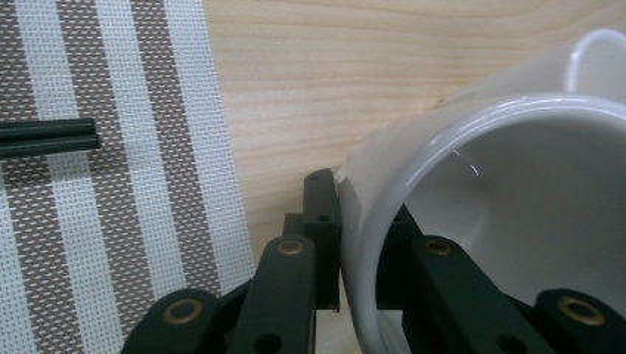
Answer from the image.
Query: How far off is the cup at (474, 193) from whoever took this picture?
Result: 15.6cm from the camera.
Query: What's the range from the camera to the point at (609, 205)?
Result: It's 9.4cm away.
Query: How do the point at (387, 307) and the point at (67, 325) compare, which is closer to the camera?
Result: the point at (387, 307)
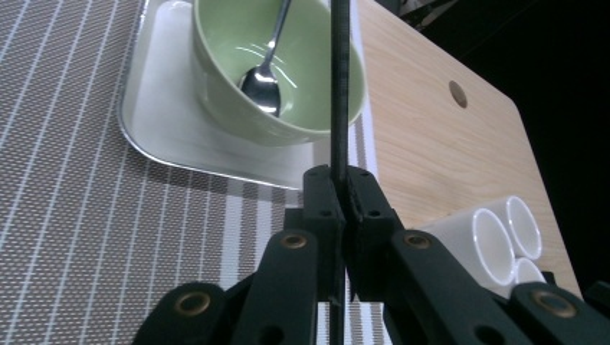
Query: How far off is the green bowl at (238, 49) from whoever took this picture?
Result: 23.6cm from the camera.
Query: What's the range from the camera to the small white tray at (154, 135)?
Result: It's 19.0cm away.
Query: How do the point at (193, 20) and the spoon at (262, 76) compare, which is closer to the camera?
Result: the point at (193, 20)
